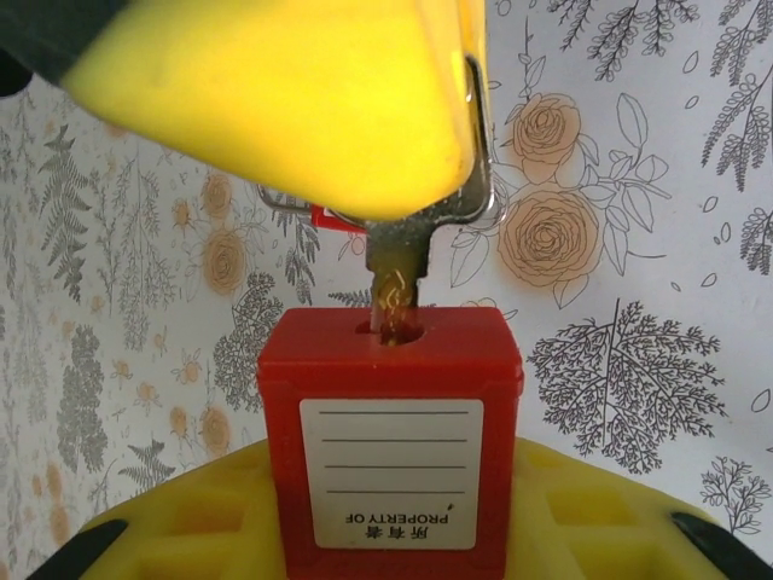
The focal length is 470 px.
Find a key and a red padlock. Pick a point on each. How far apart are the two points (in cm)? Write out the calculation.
Key: at (399, 244), depth ≈ 6.8 cm
Red padlock: at (393, 438), depth ≈ 7.0 cm
Gap in the image plane ≈ 2.9 cm
Depth gap = 7.0 − 6.8 = 0.2 cm
Straight-line distance = √(gap in the image plane² + depth gap²) = √(2.9² + 0.2²) = 2.9 cm
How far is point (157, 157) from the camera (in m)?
0.33
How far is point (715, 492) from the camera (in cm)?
15.2
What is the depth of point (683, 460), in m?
0.16
